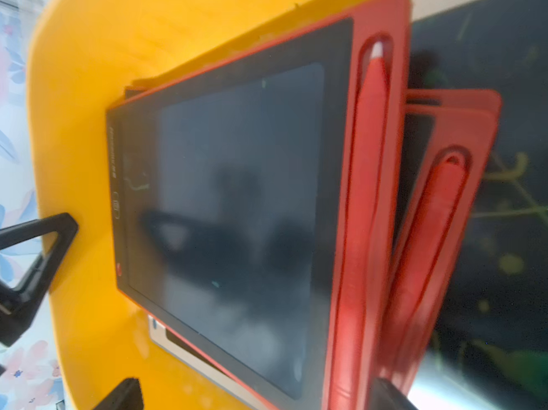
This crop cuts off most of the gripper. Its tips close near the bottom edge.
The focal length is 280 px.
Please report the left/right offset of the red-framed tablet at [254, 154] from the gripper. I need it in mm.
3 mm left
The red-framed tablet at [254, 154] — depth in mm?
121 mm
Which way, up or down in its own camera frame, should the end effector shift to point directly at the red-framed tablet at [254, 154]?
up
